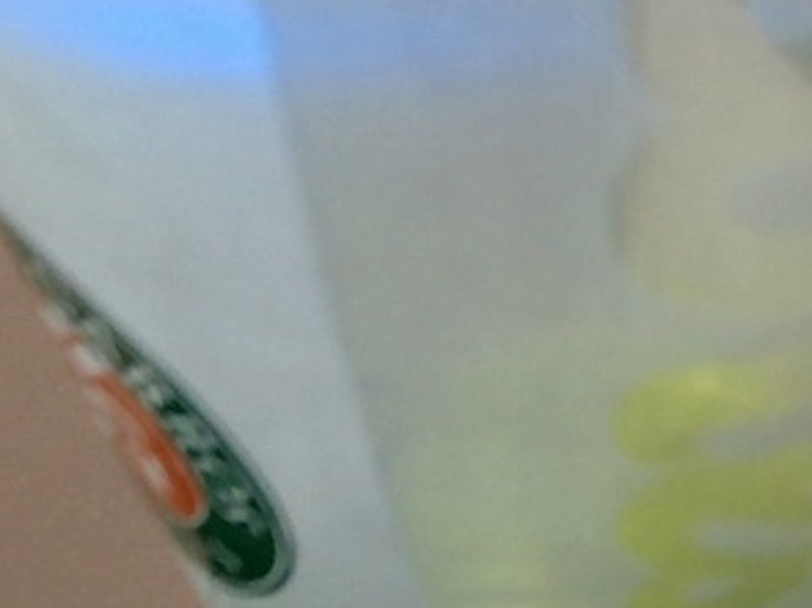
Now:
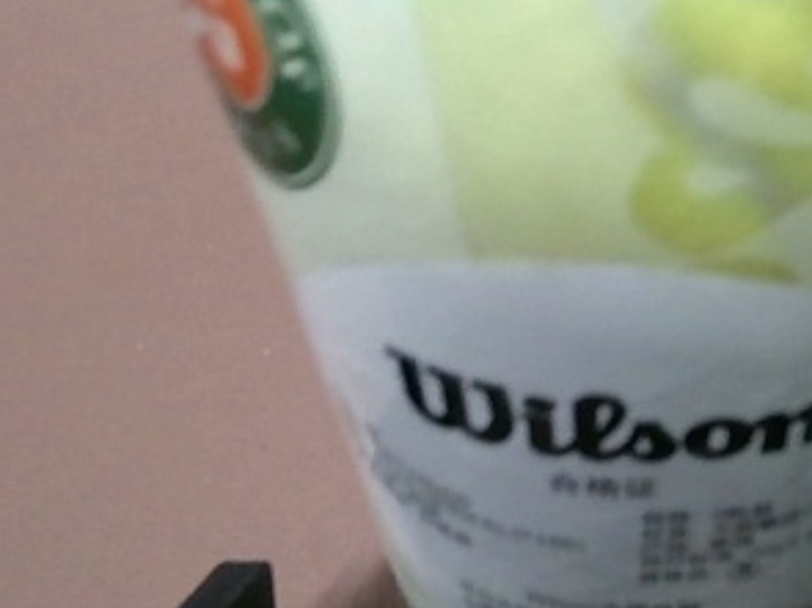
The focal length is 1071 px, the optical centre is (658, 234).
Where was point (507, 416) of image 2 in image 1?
moved
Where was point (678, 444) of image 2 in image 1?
moved
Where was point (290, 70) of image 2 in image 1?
moved
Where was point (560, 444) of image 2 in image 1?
moved
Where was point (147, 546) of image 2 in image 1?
out of view
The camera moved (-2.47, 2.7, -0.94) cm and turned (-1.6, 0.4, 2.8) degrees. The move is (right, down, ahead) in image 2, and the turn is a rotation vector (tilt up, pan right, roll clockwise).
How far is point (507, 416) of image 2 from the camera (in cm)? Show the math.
Same point in image 1: it moved, so can't triangulate
Depth by eye ≈ 8.9 cm
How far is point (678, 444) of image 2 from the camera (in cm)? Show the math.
Same point in image 1: it moved, so can't triangulate
Depth by eye ≈ 9.1 cm
